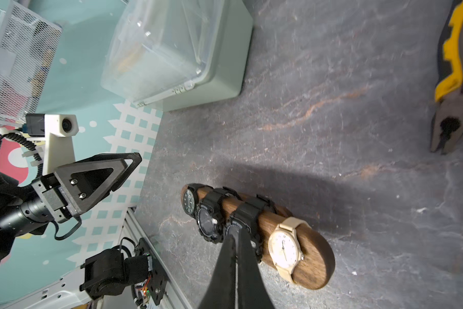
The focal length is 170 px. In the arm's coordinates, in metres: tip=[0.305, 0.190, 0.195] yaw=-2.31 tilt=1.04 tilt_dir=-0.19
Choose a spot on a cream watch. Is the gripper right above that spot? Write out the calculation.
Cream watch: at (284, 250)
Going straight down, the gripper lands at: (305, 236)
Gap right in the image ≈ -0.018 m
Gap up in the image ≈ -0.012 m
Image right, in the arm's axes = (cos(yaw), sin(yaw)) = (cos(-2.31), sin(-2.31)) = (-0.674, -0.739)
Image up, in the arm's axes = (-sin(yaw), cos(yaw)) = (0.739, -0.674)
Move = gap right × image right + gap up × image up = -0.018 × (-0.674, -0.739) + (-0.012) × (0.739, -0.674) = (0.003, 0.021) m
Goal = tip + move = (0.305, 0.190) + (0.003, 0.021) = (0.308, 0.211) m
Distance to move = √(0.003² + 0.021²) = 0.021 m
Lined up (within 0.02 m)? 0.021 ≥ 0.02, so no
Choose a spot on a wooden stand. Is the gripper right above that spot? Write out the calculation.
Wooden stand: at (313, 271)
Going straight down, the gripper lands at: (305, 236)
Gap right in the image ≈ 0.003 m
Gap up in the image ≈ -0.027 m
Image right, in the arm's axes = (cos(yaw), sin(yaw)) = (cos(-2.31), sin(-2.31)) = (-0.674, -0.739)
Image up, in the arm's axes = (-sin(yaw), cos(yaw)) = (0.739, -0.674)
Move = gap right × image right + gap up × image up = 0.003 × (-0.674, -0.739) + (-0.027) × (0.739, -0.674) = (-0.022, 0.016) m
Goal = tip + move = (0.305, 0.190) + (-0.022, 0.016) = (0.283, 0.206) m
Distance to move = √((-0.022)² + 0.016²) = 0.027 m
Lined up (within 0.02 m)? 0.027 ≥ 0.02, so no
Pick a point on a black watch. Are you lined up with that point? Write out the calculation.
Black watch: at (190, 201)
Going straight down, the gripper lands at: (305, 236)
Gap right in the image ≈ -0.184 m
Gap up in the image ≈ 0.040 m
Image right, in the arm's axes = (cos(yaw), sin(yaw)) = (cos(-2.31), sin(-2.31)) = (-0.674, -0.739)
Image up, in the arm's axes = (-sin(yaw), cos(yaw)) = (0.739, -0.674)
Move = gap right × image right + gap up × image up = -0.184 × (-0.674, -0.739) + 0.040 × (0.739, -0.674) = (0.154, 0.109) m
Goal = tip + move = (0.305, 0.190) + (0.154, 0.109) = (0.459, 0.299) m
Distance to move = √(0.154² + 0.109²) = 0.189 m
Lined up (within 0.02 m)? 0.189 ≥ 0.02, so no
